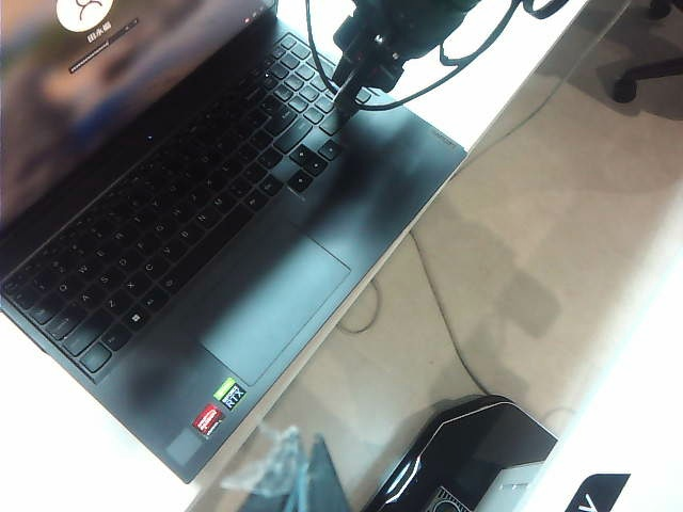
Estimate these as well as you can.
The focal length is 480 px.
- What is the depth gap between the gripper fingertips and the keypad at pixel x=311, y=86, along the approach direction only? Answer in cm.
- roughly 41.6 cm
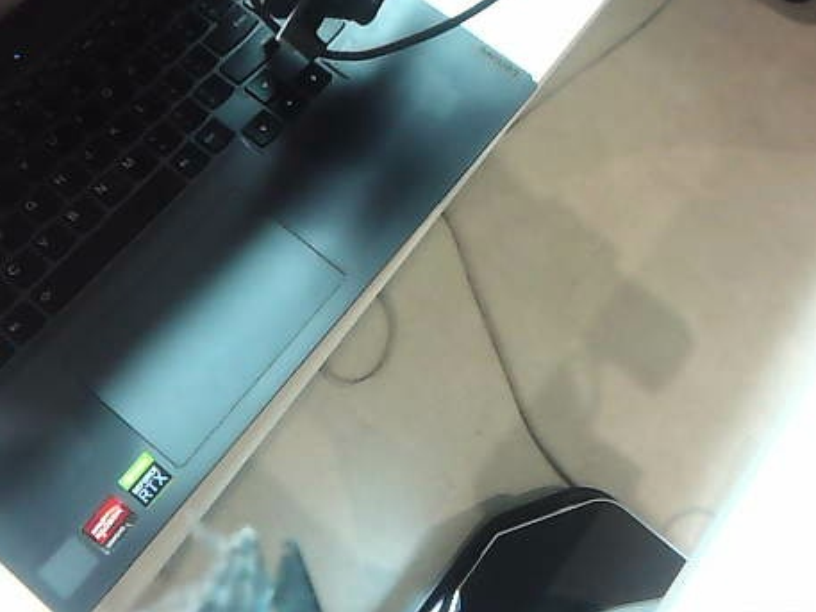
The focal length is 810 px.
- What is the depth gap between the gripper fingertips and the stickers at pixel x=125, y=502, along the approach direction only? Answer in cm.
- roughly 19.3 cm
